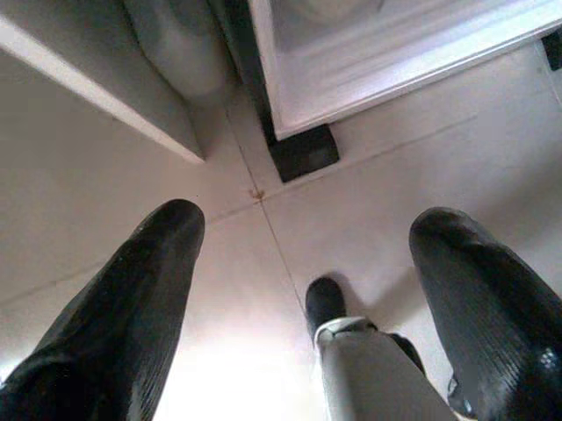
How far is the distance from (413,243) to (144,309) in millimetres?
72

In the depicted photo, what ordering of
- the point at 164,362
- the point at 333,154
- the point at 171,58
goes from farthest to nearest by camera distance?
the point at 333,154, the point at 171,58, the point at 164,362

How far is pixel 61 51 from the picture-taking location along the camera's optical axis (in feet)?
0.86

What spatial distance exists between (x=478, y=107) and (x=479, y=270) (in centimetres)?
69.4

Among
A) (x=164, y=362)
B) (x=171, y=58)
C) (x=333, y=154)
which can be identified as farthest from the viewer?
(x=333, y=154)

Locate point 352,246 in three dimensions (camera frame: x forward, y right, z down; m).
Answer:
(0.635, 0.121, 0.066)

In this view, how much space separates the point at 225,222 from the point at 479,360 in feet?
1.95

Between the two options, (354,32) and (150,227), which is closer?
(150,227)

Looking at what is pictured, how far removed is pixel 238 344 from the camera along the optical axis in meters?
0.64

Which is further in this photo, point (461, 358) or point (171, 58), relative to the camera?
point (171, 58)

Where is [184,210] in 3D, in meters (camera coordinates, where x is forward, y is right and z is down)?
(0.095, -0.027, 0.001)

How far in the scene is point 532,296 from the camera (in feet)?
0.20

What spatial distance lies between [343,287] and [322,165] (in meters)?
0.22

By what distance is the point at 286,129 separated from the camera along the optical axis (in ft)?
1.84

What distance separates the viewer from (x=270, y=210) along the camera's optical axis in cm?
64.2

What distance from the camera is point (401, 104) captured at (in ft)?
2.14

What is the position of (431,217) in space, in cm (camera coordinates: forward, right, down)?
(9.3, 3.8, 0.2)

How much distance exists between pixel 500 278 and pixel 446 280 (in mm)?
15

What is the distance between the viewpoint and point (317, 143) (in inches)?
23.90

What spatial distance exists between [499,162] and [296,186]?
37.2 cm

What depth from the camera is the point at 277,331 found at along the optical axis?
2.082 feet

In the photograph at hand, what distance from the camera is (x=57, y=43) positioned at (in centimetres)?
26.4

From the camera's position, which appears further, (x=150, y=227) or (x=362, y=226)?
(x=362, y=226)
